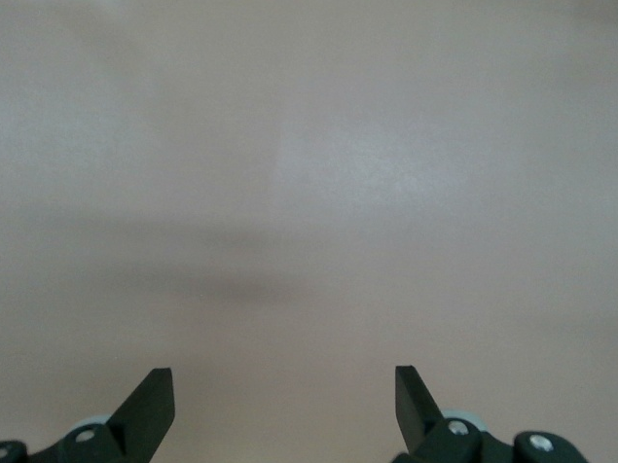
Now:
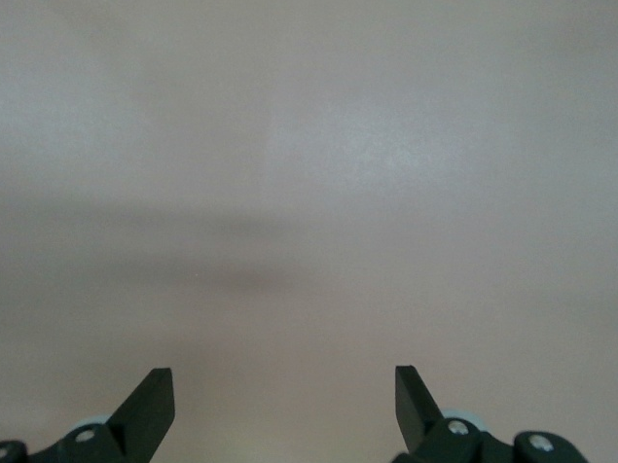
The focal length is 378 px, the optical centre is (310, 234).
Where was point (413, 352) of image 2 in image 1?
hidden
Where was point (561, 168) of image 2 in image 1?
[565, 197]
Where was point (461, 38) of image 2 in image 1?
[468, 69]
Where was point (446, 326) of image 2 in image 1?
[450, 352]
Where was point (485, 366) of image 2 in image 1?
[489, 393]
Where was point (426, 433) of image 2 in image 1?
on the gripper
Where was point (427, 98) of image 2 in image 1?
[434, 126]
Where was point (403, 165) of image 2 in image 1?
[410, 191]
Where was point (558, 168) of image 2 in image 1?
[562, 197]
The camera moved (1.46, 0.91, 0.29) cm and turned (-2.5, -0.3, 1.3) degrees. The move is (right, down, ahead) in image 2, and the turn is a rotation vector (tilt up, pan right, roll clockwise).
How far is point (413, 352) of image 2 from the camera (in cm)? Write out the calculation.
Match in image 1: hidden, so can't triangulate
Depth by eye ~ 65.0 cm
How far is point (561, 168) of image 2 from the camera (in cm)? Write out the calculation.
Match in image 1: (565, 197)
Lens distortion: small
Without the rotation = (565, 197) rotated by (2.5, 0.3, -1.3) degrees = (568, 174)
Disparity in x = 568 - 561 = 7 px, too small to triangulate
Depth by eye ~ 60.3 cm
